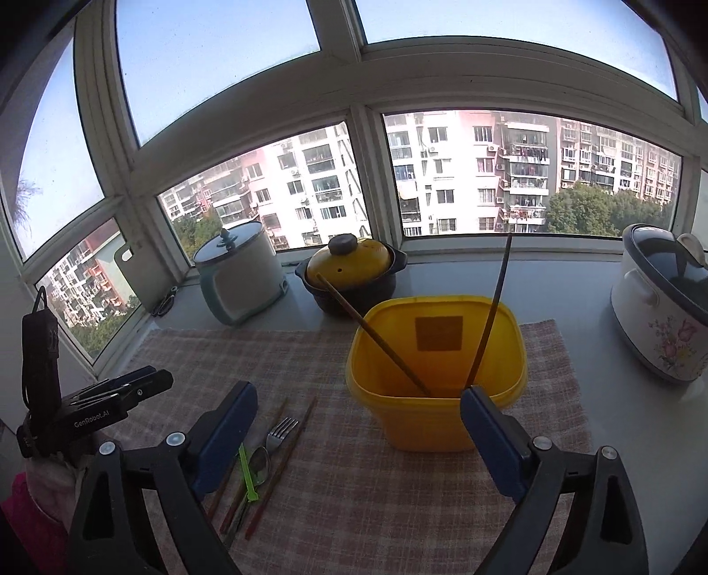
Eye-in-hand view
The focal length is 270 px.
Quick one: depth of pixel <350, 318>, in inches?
About 18.8 inches
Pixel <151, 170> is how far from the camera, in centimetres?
About 51.5 centimetres
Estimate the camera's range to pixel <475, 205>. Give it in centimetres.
About 51.8 centimetres
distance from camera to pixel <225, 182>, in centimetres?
About 58.6 centimetres
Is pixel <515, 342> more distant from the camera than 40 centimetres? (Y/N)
N
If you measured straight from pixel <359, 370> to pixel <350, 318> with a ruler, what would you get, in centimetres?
About 25.3 centimetres
